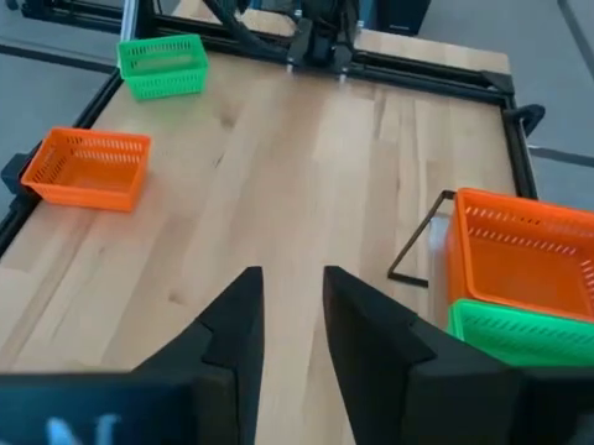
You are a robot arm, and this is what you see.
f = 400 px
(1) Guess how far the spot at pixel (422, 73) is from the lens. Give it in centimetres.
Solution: 84.3 centimetres
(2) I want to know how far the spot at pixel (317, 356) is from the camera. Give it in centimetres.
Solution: 48.7 centimetres
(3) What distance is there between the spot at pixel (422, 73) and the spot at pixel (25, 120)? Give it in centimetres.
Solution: 160.3 centimetres
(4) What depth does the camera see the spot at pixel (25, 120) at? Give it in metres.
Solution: 1.599 metres
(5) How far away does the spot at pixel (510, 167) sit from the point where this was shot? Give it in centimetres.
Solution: 71.9 centimetres
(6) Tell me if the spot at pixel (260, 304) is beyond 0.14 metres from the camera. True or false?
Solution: false
